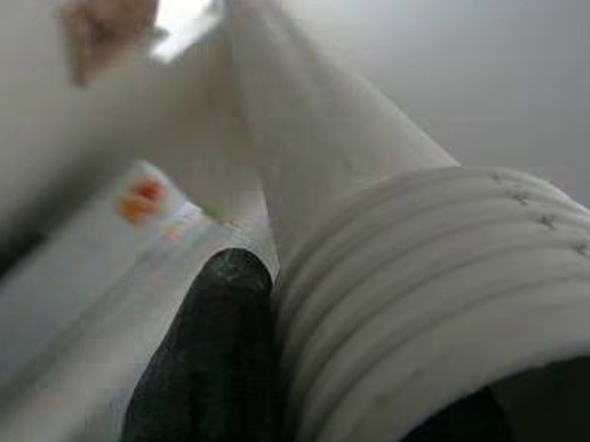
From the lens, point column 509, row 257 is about 0.066 m away.
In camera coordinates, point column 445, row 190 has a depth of 0.079 m.
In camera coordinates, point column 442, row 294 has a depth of 0.064 m.
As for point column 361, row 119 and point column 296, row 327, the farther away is point column 361, row 119.
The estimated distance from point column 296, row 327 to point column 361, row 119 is 0.048 m.
